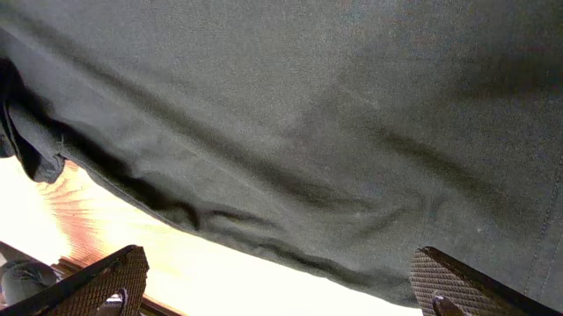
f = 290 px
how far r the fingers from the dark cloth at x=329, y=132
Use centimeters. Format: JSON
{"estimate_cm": 8.8}
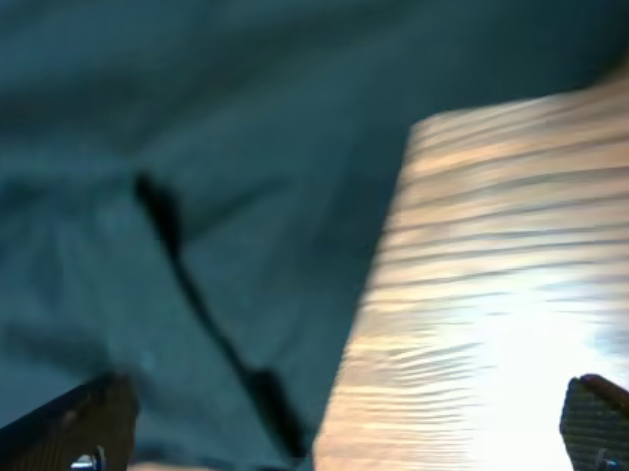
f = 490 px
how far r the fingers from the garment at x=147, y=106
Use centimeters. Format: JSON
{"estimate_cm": 14.5}
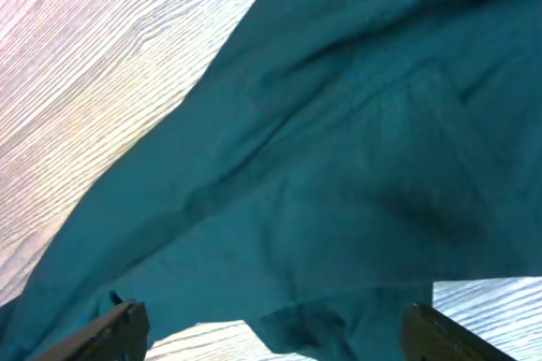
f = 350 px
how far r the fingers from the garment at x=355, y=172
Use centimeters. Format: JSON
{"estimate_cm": 16.3}
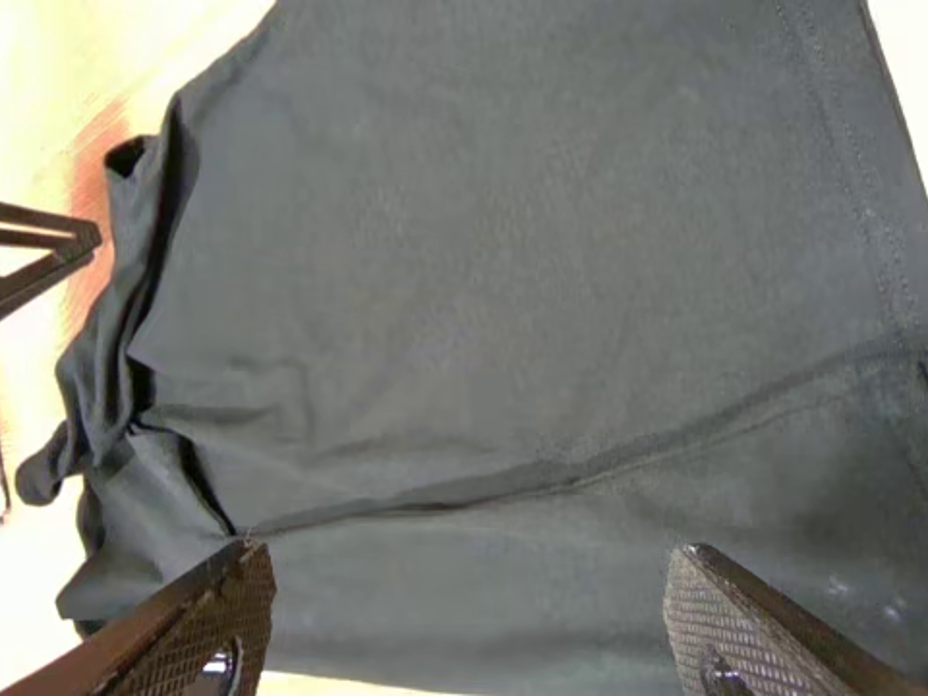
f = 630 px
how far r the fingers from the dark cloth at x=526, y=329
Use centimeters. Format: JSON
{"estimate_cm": 17.8}
